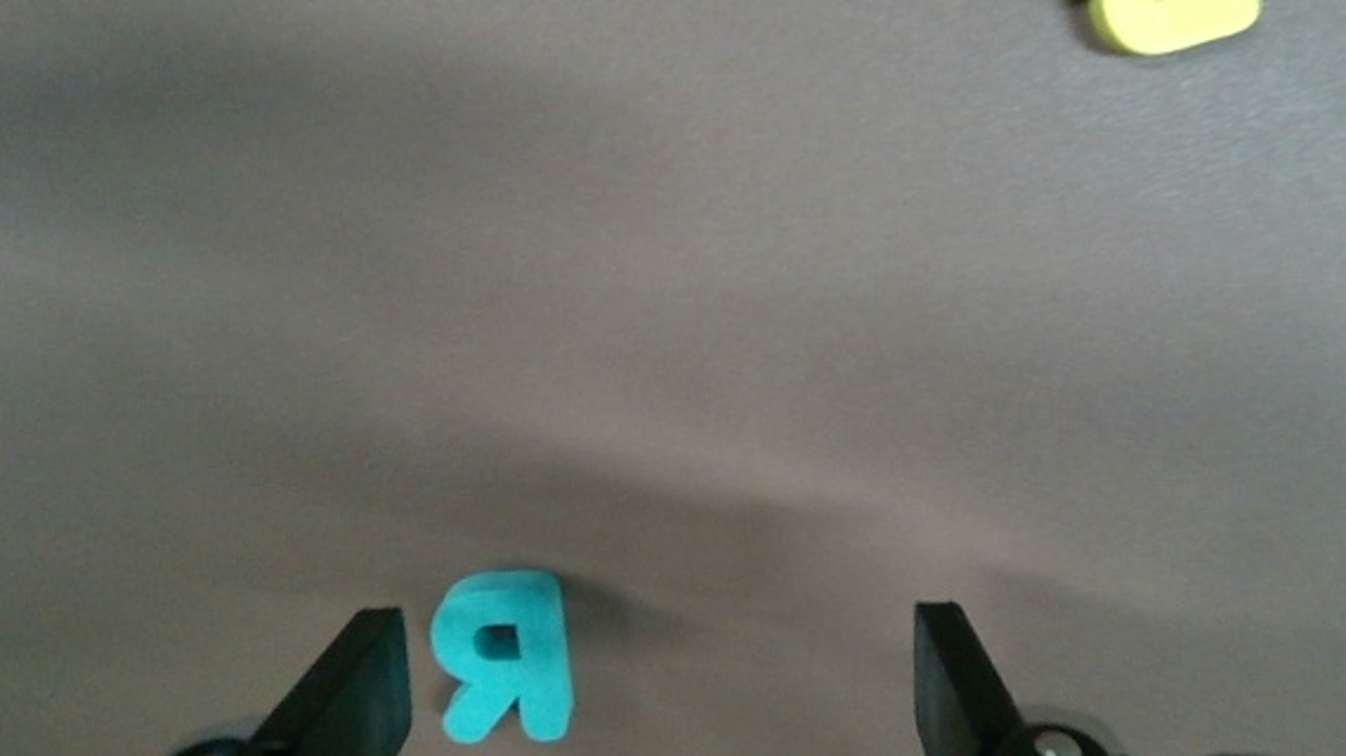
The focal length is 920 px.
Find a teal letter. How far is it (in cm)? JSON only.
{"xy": [499, 622], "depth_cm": 17.8}
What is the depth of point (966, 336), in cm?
17.2
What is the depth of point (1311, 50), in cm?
16.0
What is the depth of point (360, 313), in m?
0.174
